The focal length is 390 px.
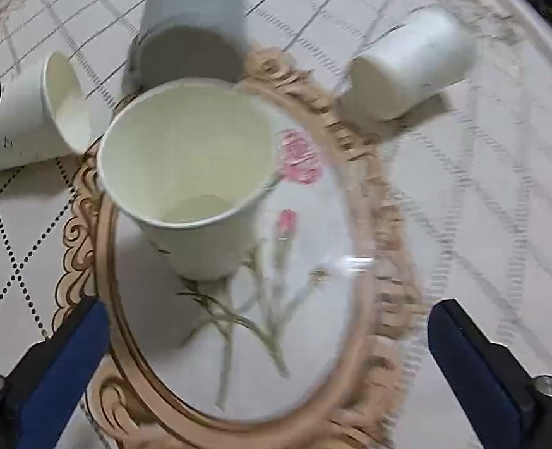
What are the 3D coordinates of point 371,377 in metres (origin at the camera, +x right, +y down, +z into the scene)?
(0.052, 0.085, 0.200)

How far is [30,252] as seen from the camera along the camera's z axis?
0.702ft

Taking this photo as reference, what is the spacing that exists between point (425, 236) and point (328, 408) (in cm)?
12.6

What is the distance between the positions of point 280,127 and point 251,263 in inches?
4.25

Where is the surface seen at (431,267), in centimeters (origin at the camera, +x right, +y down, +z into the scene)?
(9.9, 2.8, 23.5)

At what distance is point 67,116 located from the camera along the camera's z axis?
0.782 ft

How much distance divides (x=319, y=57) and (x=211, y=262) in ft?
0.738

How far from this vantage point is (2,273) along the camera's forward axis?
0.204 meters

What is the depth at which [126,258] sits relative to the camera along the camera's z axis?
0.220 m

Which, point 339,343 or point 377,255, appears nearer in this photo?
point 339,343

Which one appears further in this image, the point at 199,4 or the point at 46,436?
the point at 199,4

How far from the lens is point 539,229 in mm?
257

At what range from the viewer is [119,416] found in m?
0.177

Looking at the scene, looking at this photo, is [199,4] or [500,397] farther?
[199,4]

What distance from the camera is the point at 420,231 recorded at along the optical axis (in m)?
0.247

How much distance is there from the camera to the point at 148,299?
210mm

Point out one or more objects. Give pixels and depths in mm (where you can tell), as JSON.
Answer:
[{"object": "white paper cup", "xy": [194, 179]}, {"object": "grey cup", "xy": [194, 21], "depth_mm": 217}, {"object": "white printed cup", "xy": [18, 128], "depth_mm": 197}, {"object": "small white cup", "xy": [409, 65], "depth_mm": 251}]

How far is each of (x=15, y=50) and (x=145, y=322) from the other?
321 millimetres
